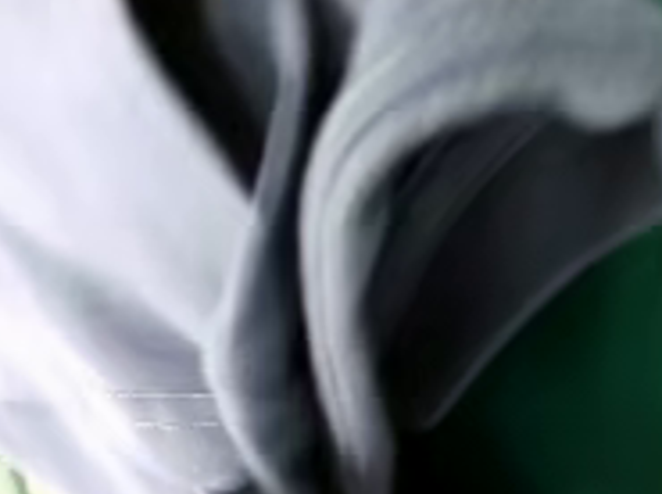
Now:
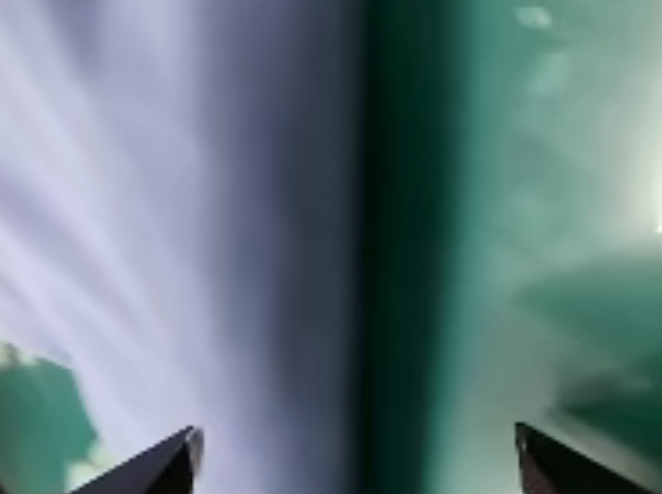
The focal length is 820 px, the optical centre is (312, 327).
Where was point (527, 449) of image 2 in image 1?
on the gripper
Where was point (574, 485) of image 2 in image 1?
on the gripper
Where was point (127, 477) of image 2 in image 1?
on the gripper
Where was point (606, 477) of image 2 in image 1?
on the gripper
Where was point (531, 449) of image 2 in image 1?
on the gripper
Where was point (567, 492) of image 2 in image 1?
on the gripper
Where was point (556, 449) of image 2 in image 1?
on the gripper
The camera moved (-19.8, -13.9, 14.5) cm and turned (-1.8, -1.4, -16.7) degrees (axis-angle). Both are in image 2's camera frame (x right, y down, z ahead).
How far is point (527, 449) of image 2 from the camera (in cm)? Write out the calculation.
Match in image 1: it moves with the camera, so can't triangulate
Estimated depth ≈ 16.2 cm
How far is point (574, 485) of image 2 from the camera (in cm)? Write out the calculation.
Match in image 1: it moves with the camera, so can't triangulate
Estimated depth ≈ 13.8 cm
